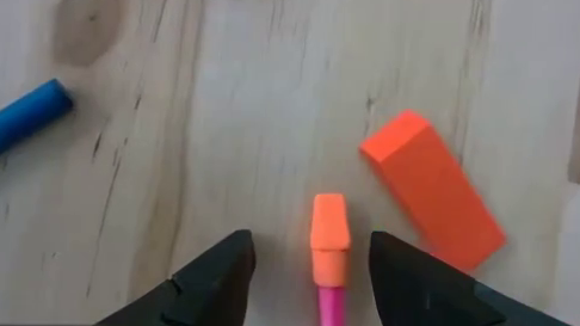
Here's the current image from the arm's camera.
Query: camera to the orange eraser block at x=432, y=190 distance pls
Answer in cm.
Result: 9.9 centimeters, roughly.
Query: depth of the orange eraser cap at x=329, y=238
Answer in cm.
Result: Roughly 8.8 centimeters from the viewpoint.
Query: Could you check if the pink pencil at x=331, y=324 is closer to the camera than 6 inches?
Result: yep
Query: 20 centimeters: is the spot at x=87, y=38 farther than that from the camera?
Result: nope
